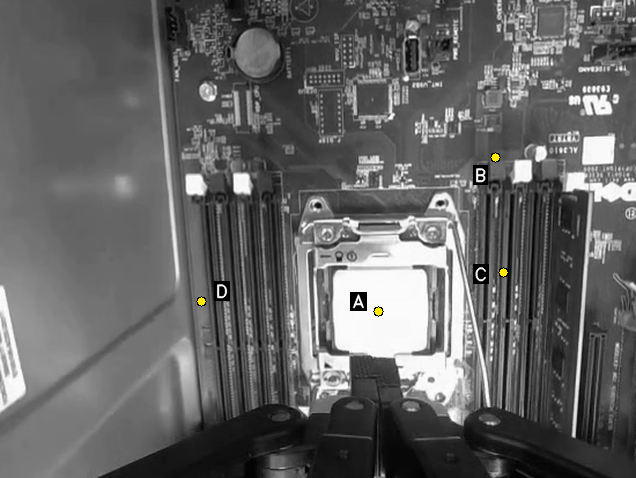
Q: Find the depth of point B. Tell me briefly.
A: The range from the camera to point B is 0.194 meters.
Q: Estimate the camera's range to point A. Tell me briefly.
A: The depth of point A is 0.205 meters.
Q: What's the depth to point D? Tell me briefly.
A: Point D has a depth from the camera of 0.220 meters.
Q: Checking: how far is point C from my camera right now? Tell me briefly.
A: Relative to the camera, point C sits at a depth of 0.200 meters.
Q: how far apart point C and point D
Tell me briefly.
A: The real-world distance between point C and point D is approximately 0.140 meters.
